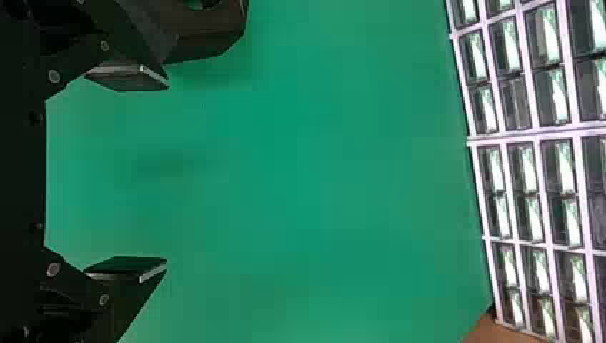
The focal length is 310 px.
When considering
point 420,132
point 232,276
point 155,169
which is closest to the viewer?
point 155,169

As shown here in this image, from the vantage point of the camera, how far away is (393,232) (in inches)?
15.49

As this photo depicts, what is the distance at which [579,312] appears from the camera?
16.79 inches

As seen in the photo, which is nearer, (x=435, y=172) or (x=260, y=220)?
(x=260, y=220)

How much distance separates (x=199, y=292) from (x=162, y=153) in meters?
0.122

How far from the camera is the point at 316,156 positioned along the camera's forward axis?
331mm

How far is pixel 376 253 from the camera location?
0.376m

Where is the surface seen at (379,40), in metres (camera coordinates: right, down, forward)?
(0.094, -0.168, 0.385)

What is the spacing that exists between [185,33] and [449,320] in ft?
1.630

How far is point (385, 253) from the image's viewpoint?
38.4cm

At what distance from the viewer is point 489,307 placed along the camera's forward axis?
527 mm

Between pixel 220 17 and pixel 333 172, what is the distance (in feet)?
0.627

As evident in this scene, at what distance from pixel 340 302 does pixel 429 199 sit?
0.196 metres

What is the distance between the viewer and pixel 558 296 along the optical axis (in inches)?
17.37

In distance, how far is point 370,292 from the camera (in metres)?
0.370

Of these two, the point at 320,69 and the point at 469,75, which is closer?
the point at 320,69

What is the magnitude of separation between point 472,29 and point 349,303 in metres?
0.414

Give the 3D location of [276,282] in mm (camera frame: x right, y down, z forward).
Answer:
(-27, 106, 303)

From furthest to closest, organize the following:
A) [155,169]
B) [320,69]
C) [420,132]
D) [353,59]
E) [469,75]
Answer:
1. [469,75]
2. [420,132]
3. [353,59]
4. [320,69]
5. [155,169]

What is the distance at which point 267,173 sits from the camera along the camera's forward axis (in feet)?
0.984

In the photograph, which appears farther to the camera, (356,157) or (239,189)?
(356,157)

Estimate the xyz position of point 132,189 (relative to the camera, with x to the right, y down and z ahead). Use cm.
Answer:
(-13.3, 1.2, 23.8)

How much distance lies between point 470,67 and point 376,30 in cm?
17.5
